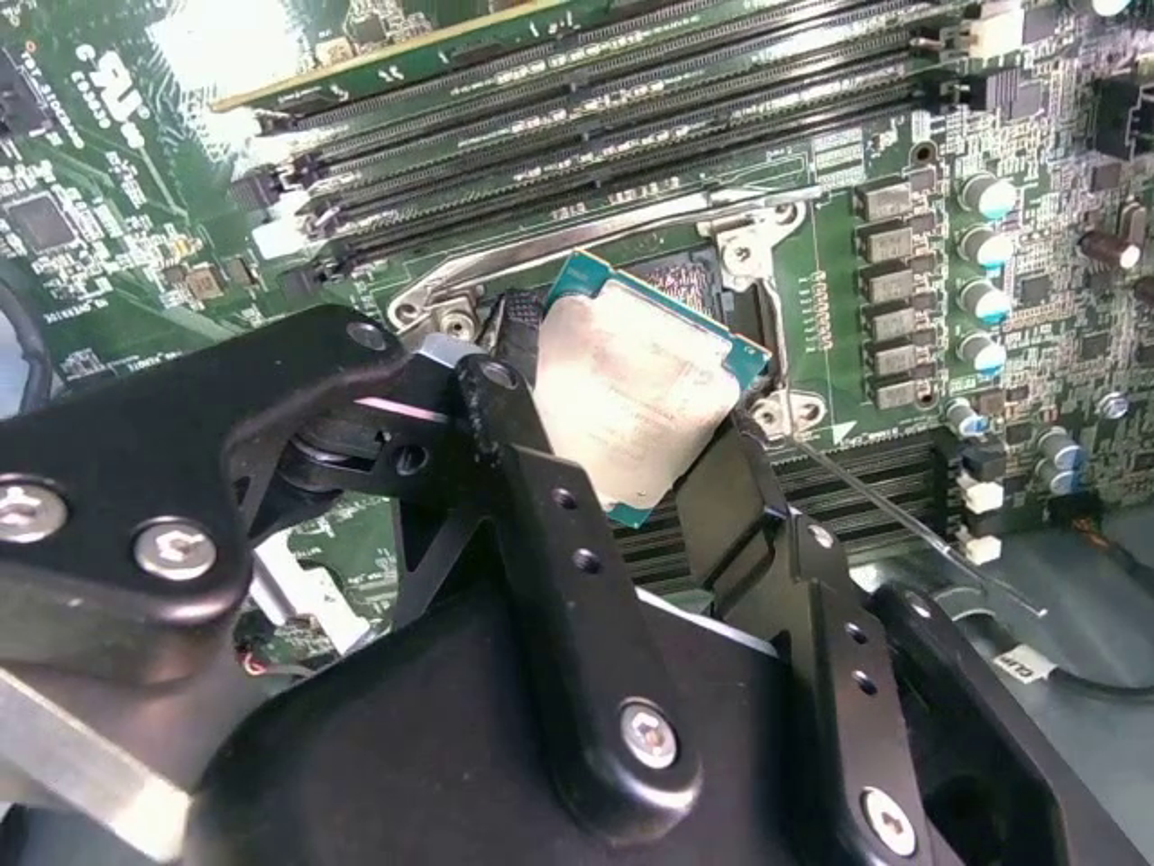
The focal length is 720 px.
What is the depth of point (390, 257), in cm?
17.0
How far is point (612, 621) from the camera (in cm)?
7.1
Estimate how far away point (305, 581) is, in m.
0.155
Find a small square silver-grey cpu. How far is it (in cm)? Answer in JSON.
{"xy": [639, 396], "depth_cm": 14.2}
